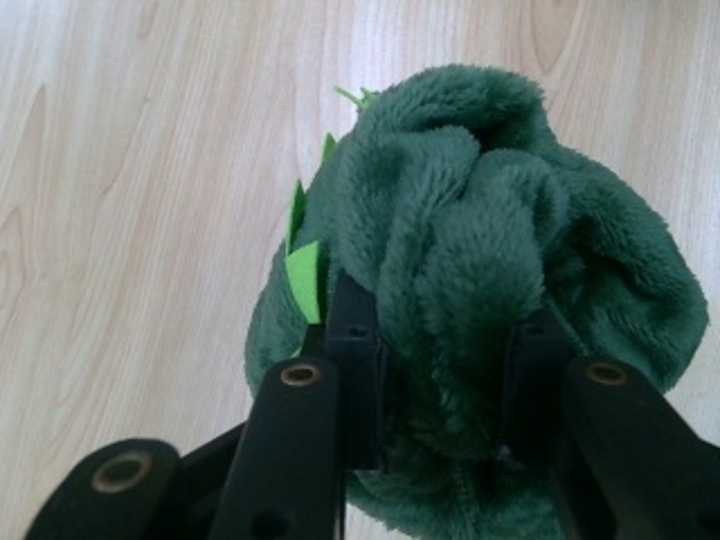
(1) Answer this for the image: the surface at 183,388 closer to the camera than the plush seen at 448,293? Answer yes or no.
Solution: no
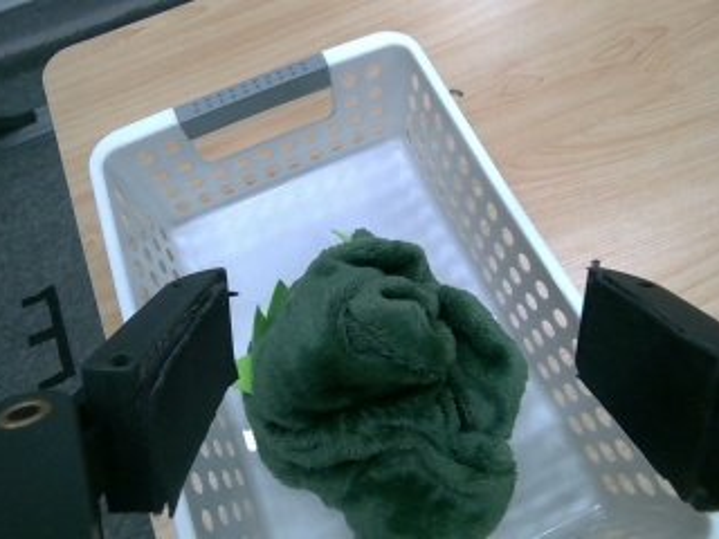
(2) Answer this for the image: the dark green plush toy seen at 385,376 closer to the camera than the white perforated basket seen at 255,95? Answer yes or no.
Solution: yes
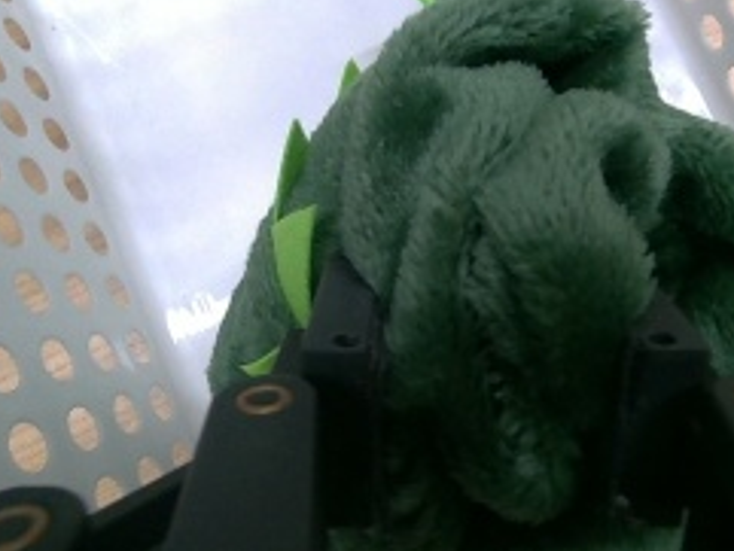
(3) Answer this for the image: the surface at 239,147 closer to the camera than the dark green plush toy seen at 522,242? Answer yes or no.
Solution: no
